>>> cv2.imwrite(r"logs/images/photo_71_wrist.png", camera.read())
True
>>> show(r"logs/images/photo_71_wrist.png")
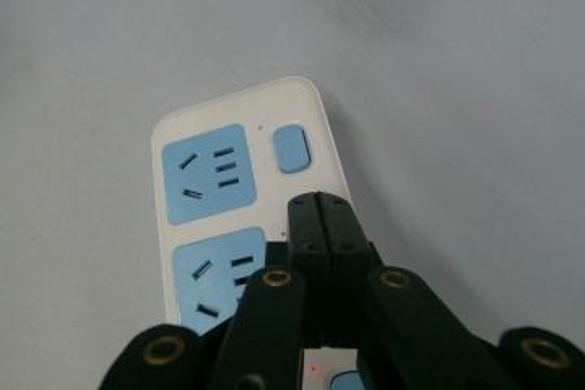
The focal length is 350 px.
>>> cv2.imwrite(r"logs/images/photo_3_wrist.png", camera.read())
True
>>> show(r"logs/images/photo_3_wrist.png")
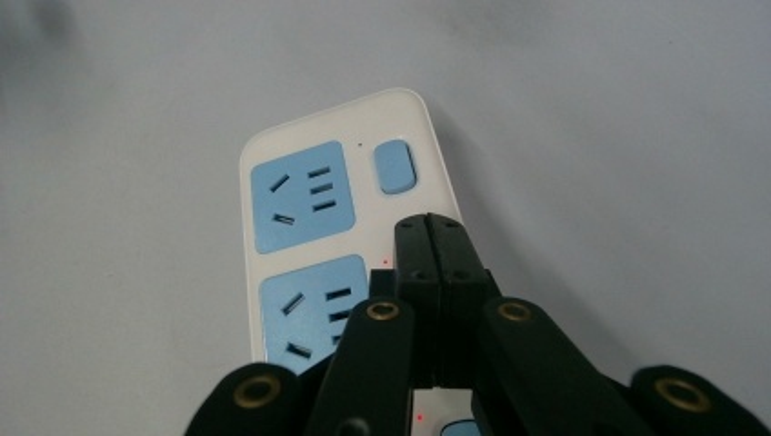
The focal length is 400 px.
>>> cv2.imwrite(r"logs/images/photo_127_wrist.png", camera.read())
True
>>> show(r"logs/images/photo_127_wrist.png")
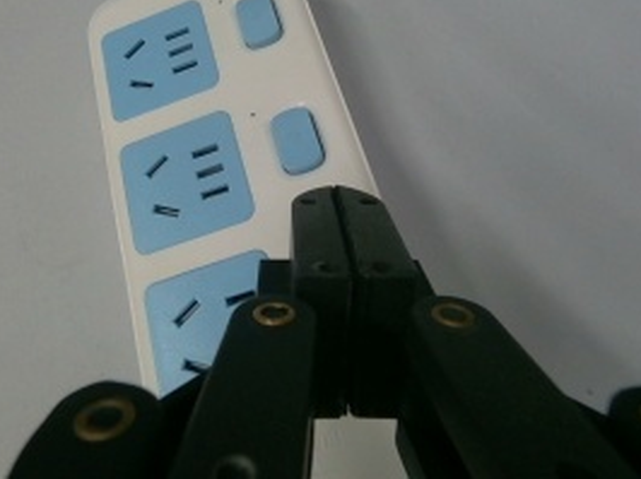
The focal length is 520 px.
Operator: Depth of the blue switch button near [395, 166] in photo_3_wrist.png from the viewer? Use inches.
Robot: 4.9 inches
